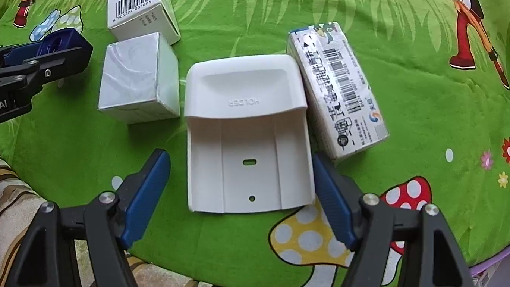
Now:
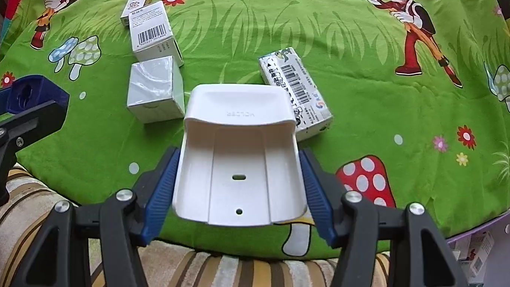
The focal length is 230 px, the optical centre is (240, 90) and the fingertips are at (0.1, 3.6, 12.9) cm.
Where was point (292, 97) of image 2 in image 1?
[339, 100]
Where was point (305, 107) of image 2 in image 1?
[355, 118]
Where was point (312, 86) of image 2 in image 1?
[365, 86]
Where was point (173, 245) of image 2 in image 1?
[170, 272]
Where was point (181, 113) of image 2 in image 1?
[172, 113]
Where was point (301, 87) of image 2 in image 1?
[350, 87]
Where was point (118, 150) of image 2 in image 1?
[100, 157]
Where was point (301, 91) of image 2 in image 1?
[351, 93]
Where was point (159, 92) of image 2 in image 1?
[138, 90]
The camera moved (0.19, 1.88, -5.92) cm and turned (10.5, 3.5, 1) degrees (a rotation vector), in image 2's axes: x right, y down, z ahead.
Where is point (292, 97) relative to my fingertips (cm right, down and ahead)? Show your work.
In image 1: (339, 100)
Lens distortion: small
With the camera's turn undone = (339, 100) rotated by (-10.5, -3.5, -1) degrees = (325, 141)
Parallax in y = 141 - 97 = 44 px
Pixels from centre = 141 - 90 = 51 px
Depth = (focal length × move down - pixels from centre × move ahead) / parallax = (230 × 1.88 - 51 × (-5.92)) / 44 = (432.4 - (-301.92)) / 44 = 734.32 / 44 = 16.7 cm
Right of the camera = (x - centre x) × depth / focal length = (292 - 240) × 16.7 / 230 = 3.8 cm
Down from the camera = (y - centre y) × depth / focal length = (97 - 90) × 16.7 / 230 = 0.5 cm
Offset = (right, down, depth) - fingertips = (3.8, 0.5, 16.7) - (0.1, 3.6, 12.9) = (3.7, -3.1, 3.8) cm
Would the fingertips close on that exact spot? no
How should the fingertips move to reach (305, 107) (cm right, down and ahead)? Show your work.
In image 1: (355, 118)
Lens distortion: noticeable, but triangulation still works here
With the camera's turn undone = (355, 118) rotated by (-10.5, -3.5, -1) degrees = (343, 159)
Parallax in y = 159 - 107 = 52 px
Pixels from centre = 159 - 90 = 69 px
Depth = (focal length × move down - pixels from centre × move ahead) / parallax = (230 × 1.88 - 69 × (-5.92)) / 52 = (432.4 - (-408.48)) / 52 = 840.88 / 52 = 16.2 cm
Right of the camera = (x - centre x) × depth / focal length = (305 - 240) × 16.2 / 230 = 4.6 cm
Down from the camera = (y - centre y) × depth / focal length = (107 - 90) × 16.2 / 230 = 1.2 cm
Offset = (right, down, depth) - fingertips = (4.6, 1.2, 16.2) - (0.1, 3.6, 12.9) = (4.5, -2.4, 3.3) cm
Would the fingertips close on that exact spot? no
